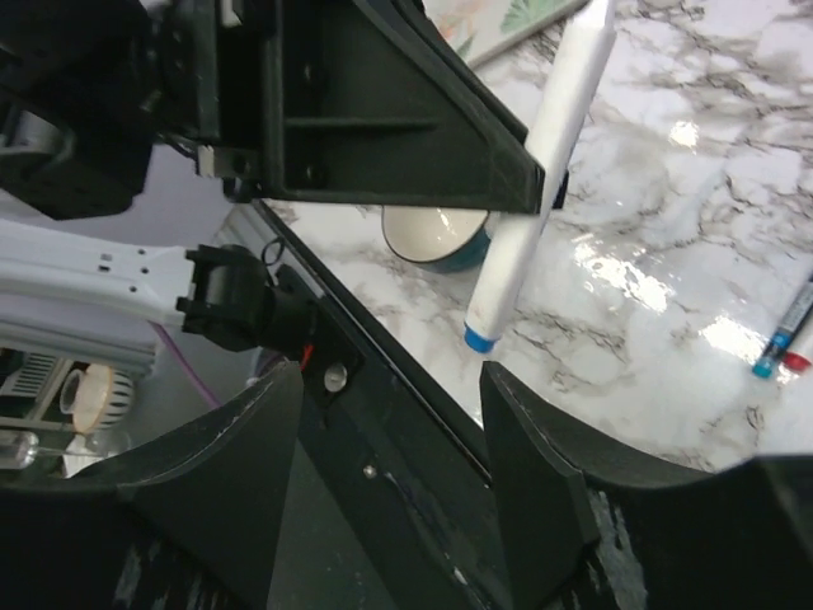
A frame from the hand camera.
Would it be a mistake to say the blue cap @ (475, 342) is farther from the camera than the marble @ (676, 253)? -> yes
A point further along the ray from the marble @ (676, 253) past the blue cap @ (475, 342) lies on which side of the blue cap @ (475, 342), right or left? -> left
